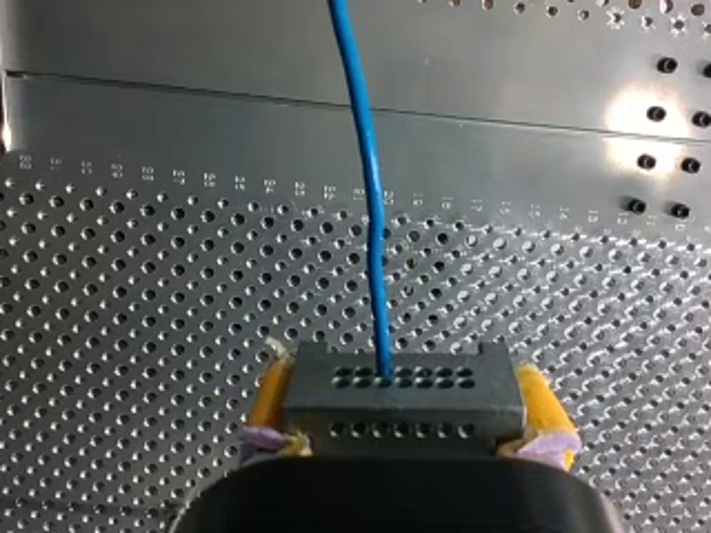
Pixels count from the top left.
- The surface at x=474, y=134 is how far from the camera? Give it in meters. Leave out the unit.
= 0.436
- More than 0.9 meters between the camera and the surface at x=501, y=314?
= no
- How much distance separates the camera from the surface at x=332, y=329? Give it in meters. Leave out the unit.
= 0.480
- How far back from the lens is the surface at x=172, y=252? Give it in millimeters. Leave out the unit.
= 469
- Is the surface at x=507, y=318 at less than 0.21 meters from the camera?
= no
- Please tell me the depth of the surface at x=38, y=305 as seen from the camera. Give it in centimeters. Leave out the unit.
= 48.4
